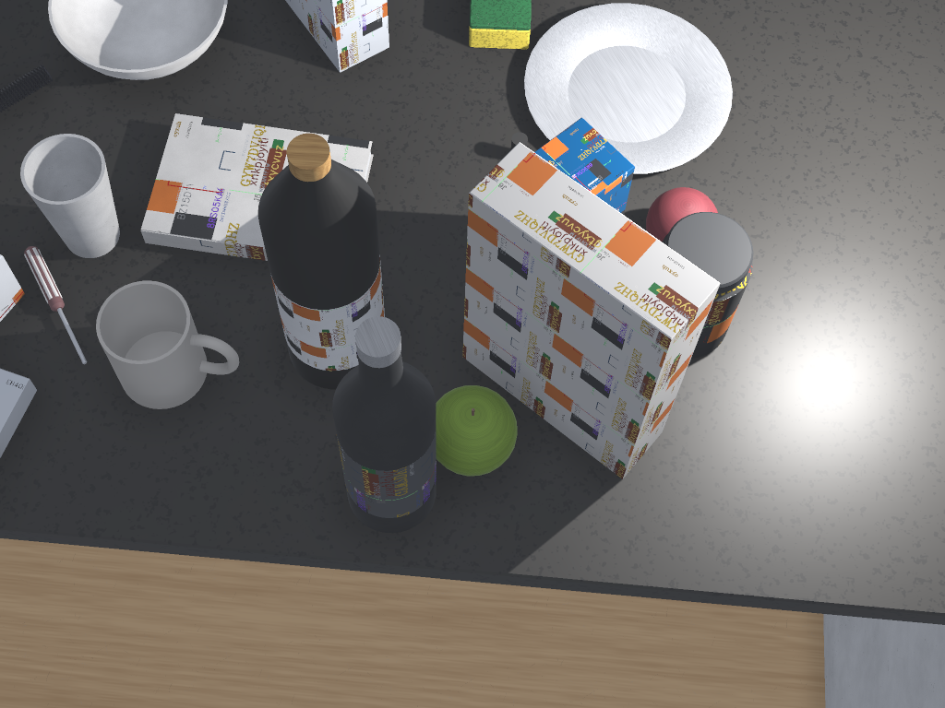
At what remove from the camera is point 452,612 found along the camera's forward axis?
6.299 ft

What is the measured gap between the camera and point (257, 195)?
4.195 ft

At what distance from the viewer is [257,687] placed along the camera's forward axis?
73.62 inches

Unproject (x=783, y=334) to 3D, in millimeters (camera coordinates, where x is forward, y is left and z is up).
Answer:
(1256, -282, 18)

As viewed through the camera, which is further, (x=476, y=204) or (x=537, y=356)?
(x=537, y=356)

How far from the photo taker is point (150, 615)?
75.15 inches

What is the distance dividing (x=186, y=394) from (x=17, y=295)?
7.41 inches

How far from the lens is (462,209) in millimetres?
1304

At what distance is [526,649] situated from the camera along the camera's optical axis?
190.0 centimetres

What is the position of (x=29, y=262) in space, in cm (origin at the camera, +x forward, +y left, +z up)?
(125.9, 40.4, 8.4)

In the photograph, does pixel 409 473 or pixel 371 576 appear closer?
pixel 409 473

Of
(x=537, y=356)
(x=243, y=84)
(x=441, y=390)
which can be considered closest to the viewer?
(x=537, y=356)

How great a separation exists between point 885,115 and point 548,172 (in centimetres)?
51.8

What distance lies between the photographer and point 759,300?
1.270m

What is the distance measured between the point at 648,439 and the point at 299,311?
312 mm

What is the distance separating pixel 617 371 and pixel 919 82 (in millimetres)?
558

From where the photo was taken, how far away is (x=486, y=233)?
40.05 inches

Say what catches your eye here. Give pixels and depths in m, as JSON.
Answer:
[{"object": "bottle", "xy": [321, 258], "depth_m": 1.011}, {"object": "cup", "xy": [68, 179], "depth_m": 1.243}]
